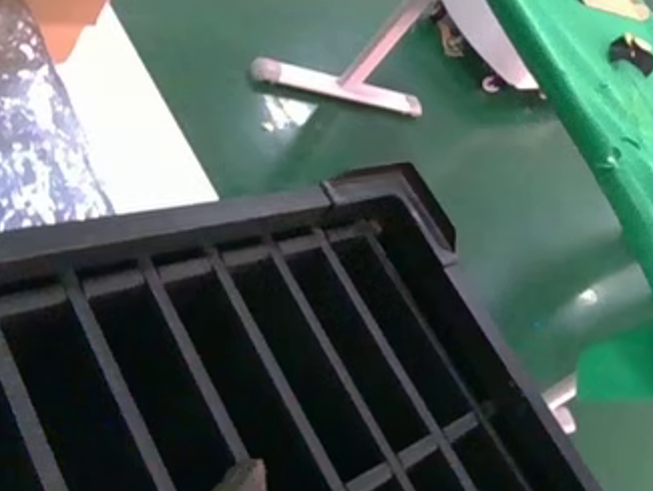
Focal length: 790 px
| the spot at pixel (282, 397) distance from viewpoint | 42 cm. |
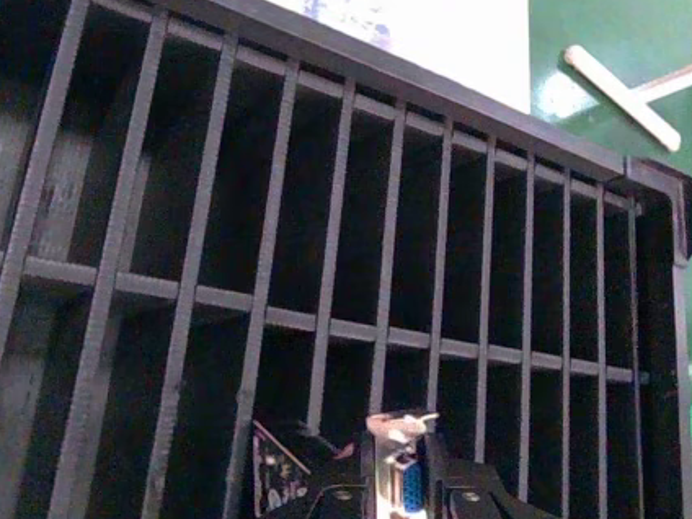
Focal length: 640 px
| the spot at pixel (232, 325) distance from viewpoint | 34 cm. |
